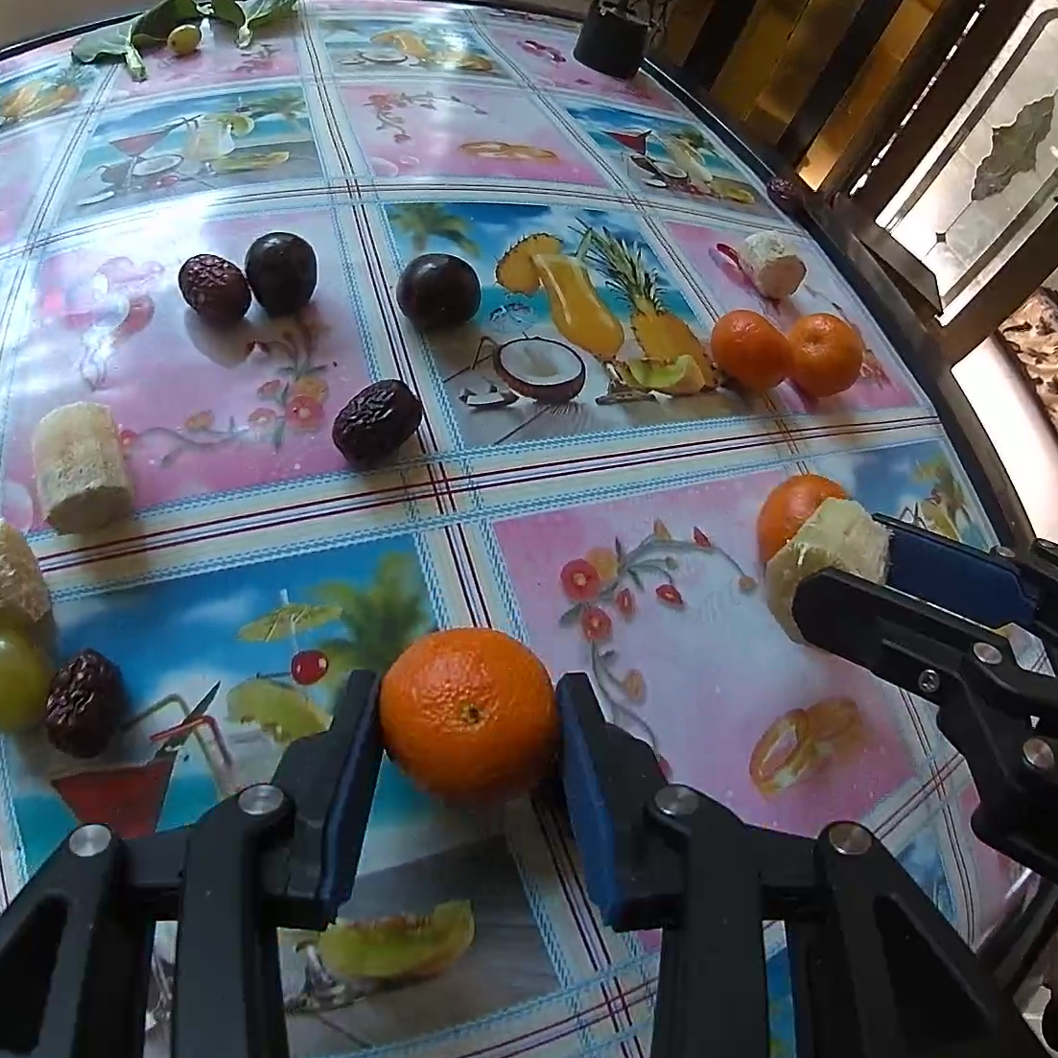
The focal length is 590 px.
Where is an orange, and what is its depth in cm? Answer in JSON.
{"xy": [467, 702], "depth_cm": 10.0}
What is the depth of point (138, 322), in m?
0.169
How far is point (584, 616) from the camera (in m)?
0.161
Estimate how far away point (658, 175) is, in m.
0.288
